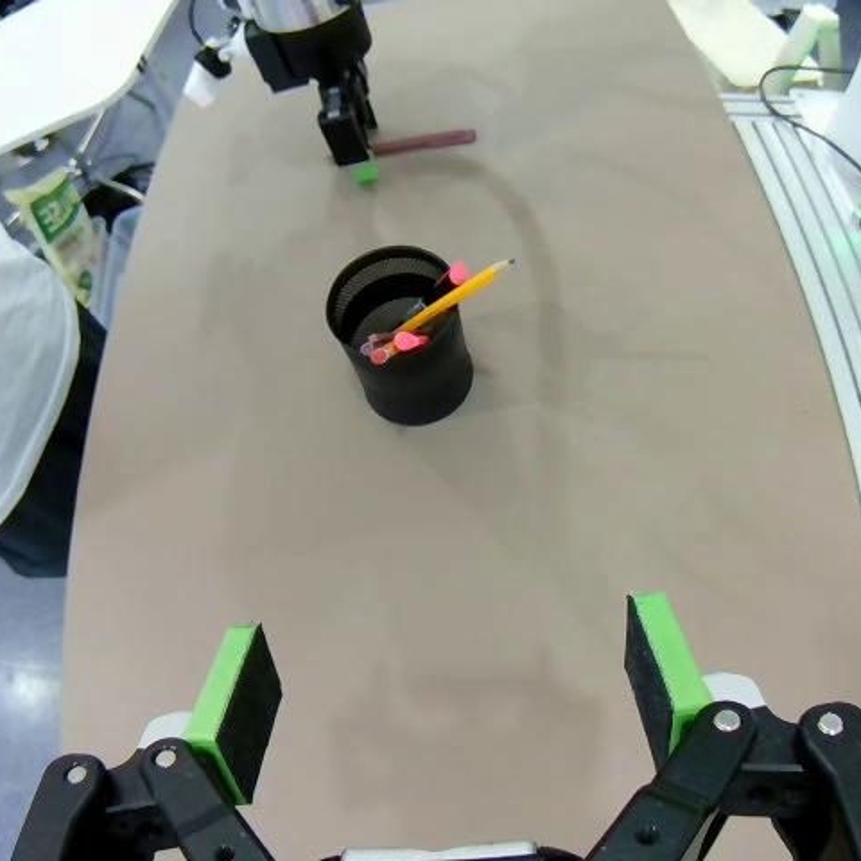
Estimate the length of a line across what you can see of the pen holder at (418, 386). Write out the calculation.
Physical span ≈ 12.4 cm
Edges: (377, 249), (419, 424)
Span in pixels = √((419 − 377)² + (424 − 249)²) = 180 px
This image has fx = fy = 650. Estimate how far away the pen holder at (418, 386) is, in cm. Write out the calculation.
Distance = focal length × physical span / span in pixels = 650 × 12.4 / 180 = 44.8 cm
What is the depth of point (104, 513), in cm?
47.2
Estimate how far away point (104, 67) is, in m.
0.746
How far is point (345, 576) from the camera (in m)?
0.430
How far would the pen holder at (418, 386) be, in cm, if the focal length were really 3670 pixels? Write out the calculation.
Distance = focal length × physical span / span in pixels = 3670 × 12.4 / 180 = 252.8 cm
